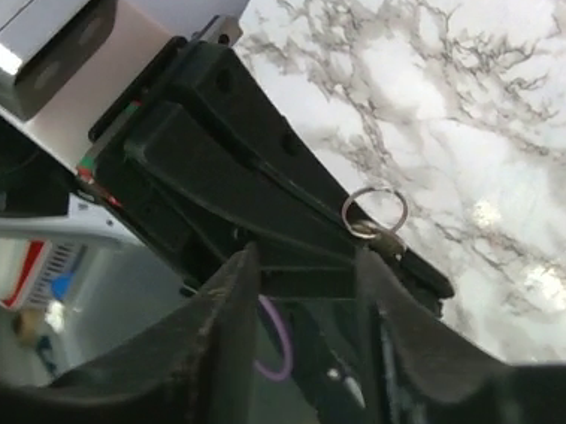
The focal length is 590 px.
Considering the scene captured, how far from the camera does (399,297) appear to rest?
106 mm

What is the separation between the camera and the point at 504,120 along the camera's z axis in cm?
46.1

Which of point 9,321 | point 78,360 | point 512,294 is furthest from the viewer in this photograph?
point 9,321

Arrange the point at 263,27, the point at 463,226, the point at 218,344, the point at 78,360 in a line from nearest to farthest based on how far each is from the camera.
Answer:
1. the point at 218,344
2. the point at 463,226
3. the point at 263,27
4. the point at 78,360

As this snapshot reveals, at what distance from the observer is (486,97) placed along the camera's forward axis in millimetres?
475

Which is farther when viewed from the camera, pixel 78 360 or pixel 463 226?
pixel 78 360

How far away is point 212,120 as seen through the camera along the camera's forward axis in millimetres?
195

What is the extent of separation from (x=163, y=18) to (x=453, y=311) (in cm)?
51.9

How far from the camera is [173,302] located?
79.8 cm

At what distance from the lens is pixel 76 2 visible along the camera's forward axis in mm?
149

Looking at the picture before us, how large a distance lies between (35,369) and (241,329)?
270.4 cm

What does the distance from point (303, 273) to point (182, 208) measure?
60mm

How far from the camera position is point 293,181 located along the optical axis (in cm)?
20.5

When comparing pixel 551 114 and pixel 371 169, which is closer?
pixel 551 114

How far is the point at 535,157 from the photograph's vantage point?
1.436 feet

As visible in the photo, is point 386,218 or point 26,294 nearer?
point 386,218

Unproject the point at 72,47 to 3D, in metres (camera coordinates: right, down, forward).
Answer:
(-0.058, -0.045, 0.163)

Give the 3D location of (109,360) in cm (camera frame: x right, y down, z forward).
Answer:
(-2.4, 2.0, 8.4)

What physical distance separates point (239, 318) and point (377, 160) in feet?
1.527

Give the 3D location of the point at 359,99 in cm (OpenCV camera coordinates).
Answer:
(7.8, -11.4, 58.6)

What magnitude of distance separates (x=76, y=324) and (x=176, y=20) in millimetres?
545

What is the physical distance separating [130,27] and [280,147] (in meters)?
0.063

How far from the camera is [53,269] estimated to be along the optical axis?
2136mm
